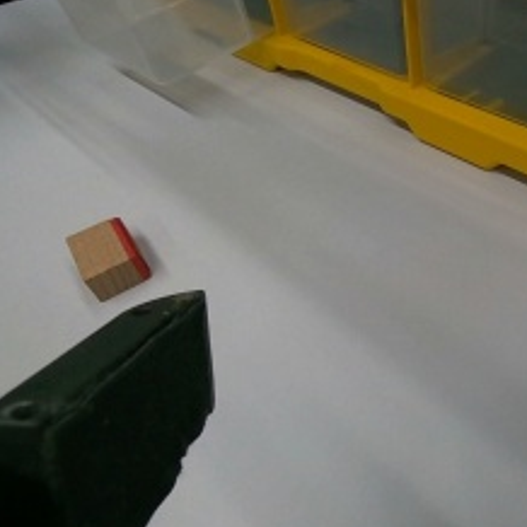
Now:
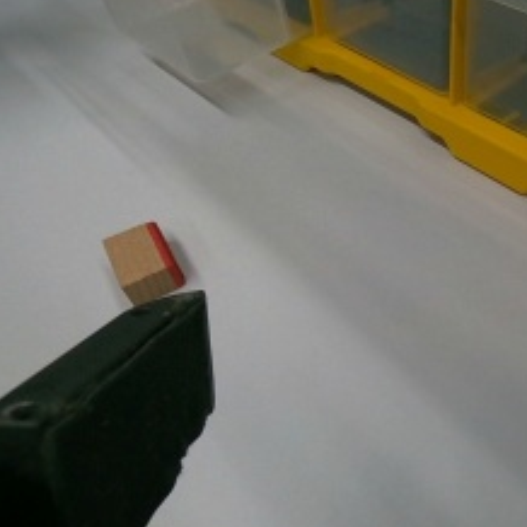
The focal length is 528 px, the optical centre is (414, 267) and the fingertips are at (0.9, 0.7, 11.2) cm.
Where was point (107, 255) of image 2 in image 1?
[70, 251]
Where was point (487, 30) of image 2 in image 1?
[441, 11]
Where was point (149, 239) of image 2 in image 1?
[112, 234]
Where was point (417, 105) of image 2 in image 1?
[378, 91]
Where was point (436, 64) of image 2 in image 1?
[396, 51]
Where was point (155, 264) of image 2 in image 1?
[118, 257]
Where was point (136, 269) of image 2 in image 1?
[99, 263]
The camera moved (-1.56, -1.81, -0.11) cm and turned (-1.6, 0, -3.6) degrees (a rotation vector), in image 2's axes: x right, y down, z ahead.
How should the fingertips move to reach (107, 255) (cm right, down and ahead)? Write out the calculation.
Match in image 1: (70, 251)
Lens distortion: small
Without the rotation = (70, 251) rotated by (1.6, 0, 3.6) degrees = (72, 215)
Shift in y = 215 - 255 = -40 px
Pixels from centre = 215 - 267 = -52 px
Depth = (focal length * move down - pixels from centre * move ahead) / shift = (528 * (-1.81) - (-52) * (-0.11)) / (-40) = (-955.68 - 5.72) / (-40) = -961.4 / (-40) = 24.0 cm
Right of the camera ≈ -14.1 cm
Down from the camera ≈ -0.6 cm
From the fingertips = (right, down, depth) - fingertips = (-14.1, -0.6, 24.0) - (0.9, 0.7, 11.2) = (-15.0, -1.3, 12.8) cm
Between the fingers? no
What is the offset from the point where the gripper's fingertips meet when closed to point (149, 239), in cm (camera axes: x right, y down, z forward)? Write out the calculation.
Match in image 1: (112, 234)
Lens distortion: small
Without the rotation = (112, 234) rotated by (1.6, 0, 3.6) degrees = (114, 200)
Shift in y = 200 - 239 = -39 px
Pixels from centre = 200 - 267 = -67 px
Depth = (focal length * move down - pixels from centre * move ahead) / shift = (528 * (-1.81) - (-67) * (-0.11)) / (-39) = (-955.68 - 7.37) / (-39) = -963.05 / (-39) = 24.7 cm
Right of the camera = (x - centre x) * depth / focal length = (149 - 414) * 24.7 / 528 = -12.4 cm
Down from the camera = (y - centre y) * depth / focal length = (239 - 267) * 24.7 / 528 = -1.3 cm
From the fingertips = (right, down, depth) - fingertips = (-12.4, -1.3, 24.7) - (0.9, 0.7, 11.2) = (-13.3, -2.0, 13.5) cm
Between the fingers? no
